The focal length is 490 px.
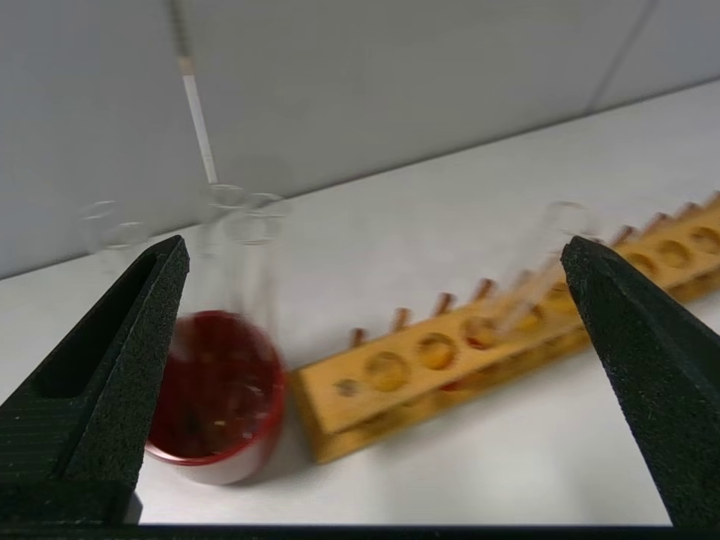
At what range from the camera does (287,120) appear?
1.197ft

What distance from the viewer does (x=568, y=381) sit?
1.183 ft

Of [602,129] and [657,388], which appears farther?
[602,129]

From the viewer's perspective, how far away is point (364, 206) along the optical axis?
0.44 meters

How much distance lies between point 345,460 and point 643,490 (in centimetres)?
19.4

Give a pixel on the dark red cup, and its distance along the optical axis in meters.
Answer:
[213, 391], 0.292 meters

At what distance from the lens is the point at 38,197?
1.074ft

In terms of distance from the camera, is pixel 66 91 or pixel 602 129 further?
pixel 602 129

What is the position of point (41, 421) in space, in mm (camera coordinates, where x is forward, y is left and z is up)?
(68, 46, -22)

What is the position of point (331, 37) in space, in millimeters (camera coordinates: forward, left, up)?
(323, 20, 157)

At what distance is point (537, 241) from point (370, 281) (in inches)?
6.07

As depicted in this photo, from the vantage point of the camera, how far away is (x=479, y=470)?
321 mm

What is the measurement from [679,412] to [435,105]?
37.5 cm

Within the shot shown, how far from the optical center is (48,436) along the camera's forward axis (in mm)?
66

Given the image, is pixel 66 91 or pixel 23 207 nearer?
pixel 66 91

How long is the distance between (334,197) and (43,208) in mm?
231

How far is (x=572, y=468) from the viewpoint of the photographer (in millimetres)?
327

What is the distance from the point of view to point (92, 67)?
27.2 centimetres
